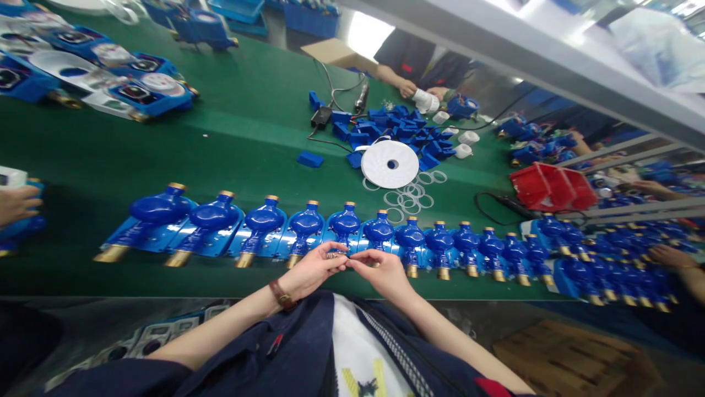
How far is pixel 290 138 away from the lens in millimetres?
594

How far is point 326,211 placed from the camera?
0.512 m

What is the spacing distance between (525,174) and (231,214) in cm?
112.5

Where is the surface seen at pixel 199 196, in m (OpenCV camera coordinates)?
(-0.387, -0.012, 0.433)

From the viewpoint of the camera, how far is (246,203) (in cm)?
45.7

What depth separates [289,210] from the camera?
1.587ft

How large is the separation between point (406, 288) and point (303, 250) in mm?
216

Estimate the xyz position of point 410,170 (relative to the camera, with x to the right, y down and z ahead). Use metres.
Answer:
(0.185, -0.134, 0.594)

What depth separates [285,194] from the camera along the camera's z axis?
0.500 metres

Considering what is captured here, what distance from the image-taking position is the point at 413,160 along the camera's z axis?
59.0 cm

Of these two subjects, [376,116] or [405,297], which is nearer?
[405,297]

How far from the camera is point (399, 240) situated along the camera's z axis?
1.522 ft

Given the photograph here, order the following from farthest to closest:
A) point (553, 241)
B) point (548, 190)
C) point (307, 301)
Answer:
point (548, 190), point (553, 241), point (307, 301)

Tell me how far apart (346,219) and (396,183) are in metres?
0.272

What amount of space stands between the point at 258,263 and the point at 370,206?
38.1 cm

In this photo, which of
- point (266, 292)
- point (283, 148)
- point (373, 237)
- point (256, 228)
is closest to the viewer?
point (266, 292)

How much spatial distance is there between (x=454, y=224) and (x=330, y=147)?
59.2 centimetres

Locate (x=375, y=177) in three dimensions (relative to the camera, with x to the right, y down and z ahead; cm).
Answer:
(6.1, -9.6, 56.3)

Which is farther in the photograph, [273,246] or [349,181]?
[349,181]

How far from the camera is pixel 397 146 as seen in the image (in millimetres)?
576

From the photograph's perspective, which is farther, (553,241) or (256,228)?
(553,241)

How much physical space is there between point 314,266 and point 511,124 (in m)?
1.266

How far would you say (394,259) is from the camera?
27.7 cm
